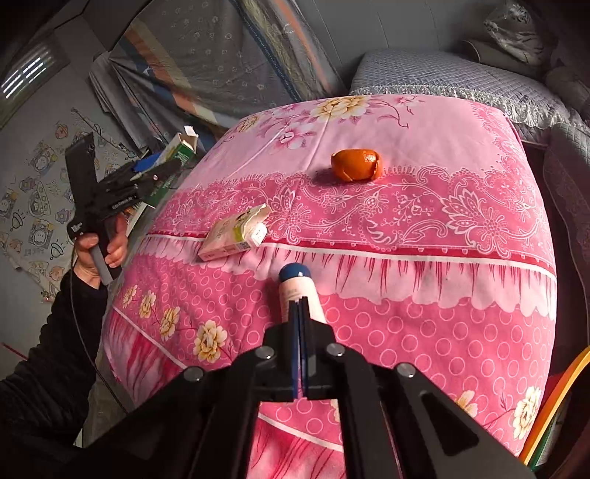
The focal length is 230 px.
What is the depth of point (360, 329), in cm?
18.4
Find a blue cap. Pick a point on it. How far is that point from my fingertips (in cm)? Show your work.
Where the fingertips would meet: at (296, 313), depth ≈ 12.9 cm
Blue cap: at (291, 270), depth ≈ 21.3 cm
Ahead = object depth − fingertip depth = 21.3 − 12.9 = 8.4 cm
Right of the fingertips ≈ -0.4 cm
Down from the fingertips ≈ -1.8 cm
Straight-line distance = √(ahead² + right² + down²) = √(8.4² + (-0.4)² + (-1.8)²) = 8.6 cm
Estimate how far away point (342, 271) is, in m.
0.223
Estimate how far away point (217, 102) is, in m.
1.329
